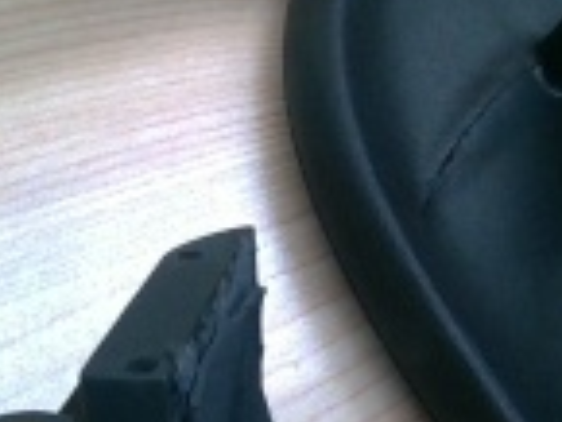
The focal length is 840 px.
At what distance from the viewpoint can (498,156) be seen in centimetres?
17.6

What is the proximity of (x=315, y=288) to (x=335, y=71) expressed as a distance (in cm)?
4.3

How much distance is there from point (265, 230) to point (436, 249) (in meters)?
0.035

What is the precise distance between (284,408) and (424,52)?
0.080m

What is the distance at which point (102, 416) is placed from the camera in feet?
0.241

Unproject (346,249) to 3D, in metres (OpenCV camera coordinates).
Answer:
(0.013, 0.008, 0.163)

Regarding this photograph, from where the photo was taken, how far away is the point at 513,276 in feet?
0.537

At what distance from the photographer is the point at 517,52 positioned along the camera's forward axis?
18.9 centimetres

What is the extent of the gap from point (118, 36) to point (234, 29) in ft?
0.082

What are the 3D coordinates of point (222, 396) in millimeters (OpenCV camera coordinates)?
(-6, 19, 86)

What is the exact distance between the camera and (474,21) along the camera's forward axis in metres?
0.188

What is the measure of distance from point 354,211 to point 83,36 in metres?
0.066

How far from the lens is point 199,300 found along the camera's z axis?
0.087m

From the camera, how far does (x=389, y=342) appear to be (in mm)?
159

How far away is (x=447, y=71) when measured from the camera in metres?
0.180

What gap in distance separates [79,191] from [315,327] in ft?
0.170

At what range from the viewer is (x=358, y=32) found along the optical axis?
0.570 feet

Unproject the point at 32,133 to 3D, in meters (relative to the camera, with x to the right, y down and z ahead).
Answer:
(-0.046, -0.014, 0.168)
